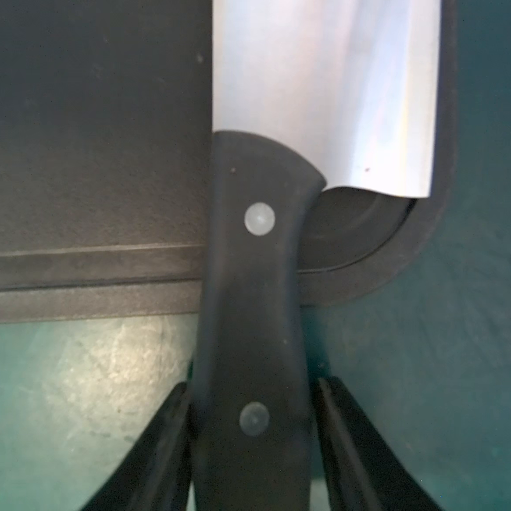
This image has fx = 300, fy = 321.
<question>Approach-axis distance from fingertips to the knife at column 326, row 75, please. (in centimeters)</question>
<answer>Still 3.8 centimeters.</answer>
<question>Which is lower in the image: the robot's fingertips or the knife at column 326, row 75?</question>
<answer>In the image, the robot's fingertips appear lower than the knife at column 326, row 75.</answer>
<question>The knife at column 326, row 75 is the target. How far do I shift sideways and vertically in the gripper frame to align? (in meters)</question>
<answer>The gripper should go 0.023 meters to the right and 0.089 meters up.</answer>
